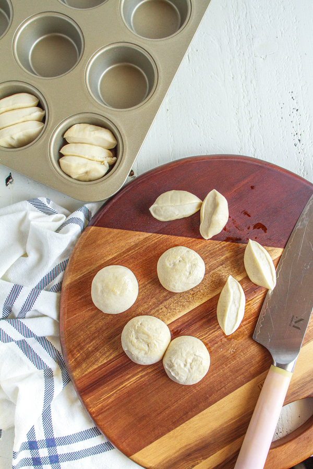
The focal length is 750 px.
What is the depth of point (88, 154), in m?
0.723
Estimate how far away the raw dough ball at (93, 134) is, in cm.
72.5
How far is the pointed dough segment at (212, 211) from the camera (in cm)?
72.2
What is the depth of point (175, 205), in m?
0.720
